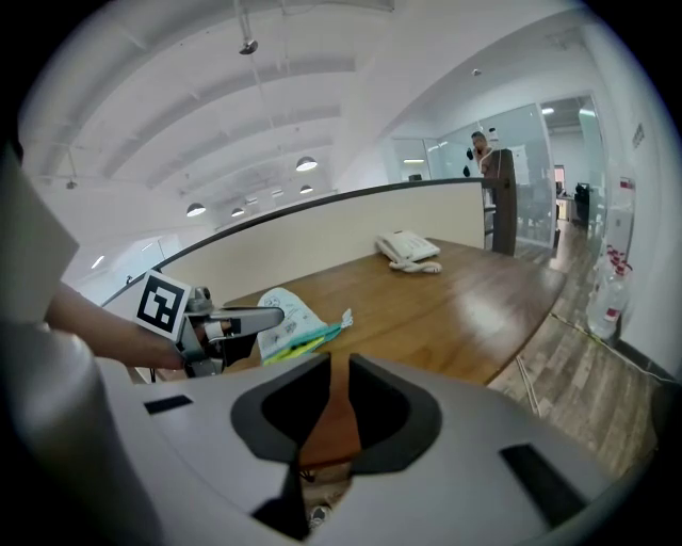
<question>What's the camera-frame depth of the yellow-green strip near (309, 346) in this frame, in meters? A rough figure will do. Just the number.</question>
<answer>0.26</answer>
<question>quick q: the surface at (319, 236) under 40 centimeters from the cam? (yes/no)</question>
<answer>no</answer>
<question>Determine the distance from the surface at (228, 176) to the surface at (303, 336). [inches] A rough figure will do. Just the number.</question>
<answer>208</answer>
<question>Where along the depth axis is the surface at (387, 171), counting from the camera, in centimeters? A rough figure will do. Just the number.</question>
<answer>310</answer>
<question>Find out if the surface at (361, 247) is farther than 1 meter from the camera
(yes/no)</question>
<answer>no</answer>
